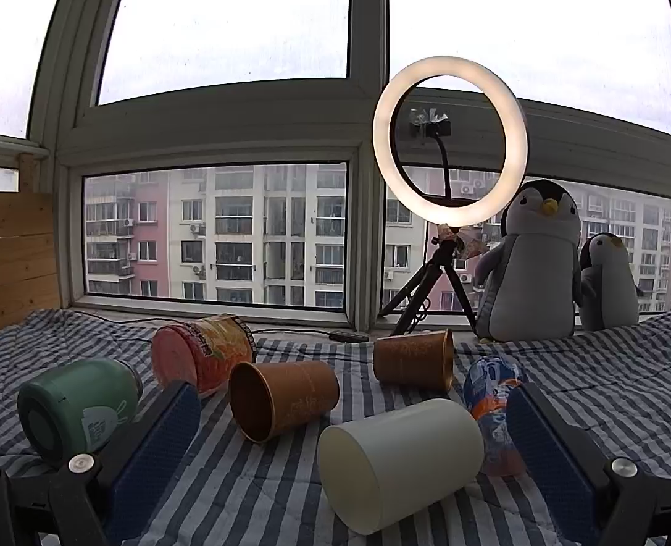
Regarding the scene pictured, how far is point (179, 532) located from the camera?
0.603 feet

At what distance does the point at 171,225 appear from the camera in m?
0.76

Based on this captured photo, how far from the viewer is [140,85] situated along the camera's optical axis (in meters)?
0.68

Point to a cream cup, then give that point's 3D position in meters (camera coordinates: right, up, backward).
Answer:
(399, 462), at (0.035, -0.106, -0.192)

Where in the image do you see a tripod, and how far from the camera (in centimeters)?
(443, 254), 58.1 centimeters

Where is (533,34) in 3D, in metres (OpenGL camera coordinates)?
(0.417, 0.515, -0.618)

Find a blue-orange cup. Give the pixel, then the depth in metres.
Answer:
[495,394], 0.268 metres

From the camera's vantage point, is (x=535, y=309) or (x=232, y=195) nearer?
(x=535, y=309)

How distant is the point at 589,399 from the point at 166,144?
0.80m

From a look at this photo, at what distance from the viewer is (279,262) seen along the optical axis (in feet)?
2.46

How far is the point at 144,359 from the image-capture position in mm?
465

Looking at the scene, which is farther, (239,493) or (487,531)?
(239,493)

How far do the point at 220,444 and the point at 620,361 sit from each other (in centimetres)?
54.0

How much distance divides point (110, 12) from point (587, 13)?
44.67 inches

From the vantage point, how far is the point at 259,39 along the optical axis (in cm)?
64.5

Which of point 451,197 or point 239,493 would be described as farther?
point 451,197

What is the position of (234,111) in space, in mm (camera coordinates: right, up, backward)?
(-189, 298, -644)

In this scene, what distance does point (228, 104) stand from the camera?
2.108ft

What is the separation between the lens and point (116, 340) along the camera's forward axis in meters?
0.52

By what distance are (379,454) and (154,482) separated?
144 mm

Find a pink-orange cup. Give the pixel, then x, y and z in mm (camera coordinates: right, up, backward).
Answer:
(202, 352), at (-130, -77, -349)
